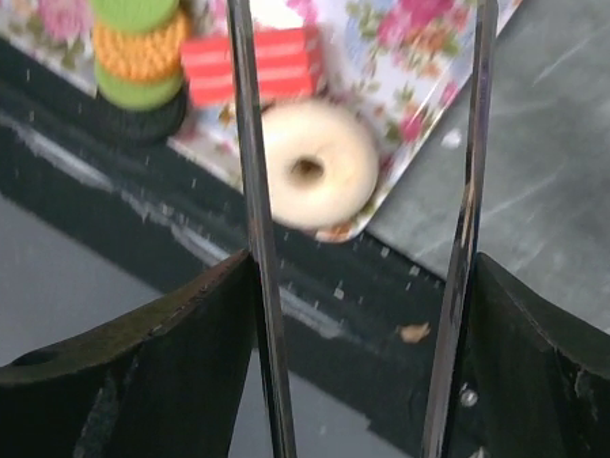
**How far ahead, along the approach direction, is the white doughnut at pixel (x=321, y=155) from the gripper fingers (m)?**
0.102 meters

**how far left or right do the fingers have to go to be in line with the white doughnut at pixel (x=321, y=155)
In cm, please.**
left 2.5 centimeters

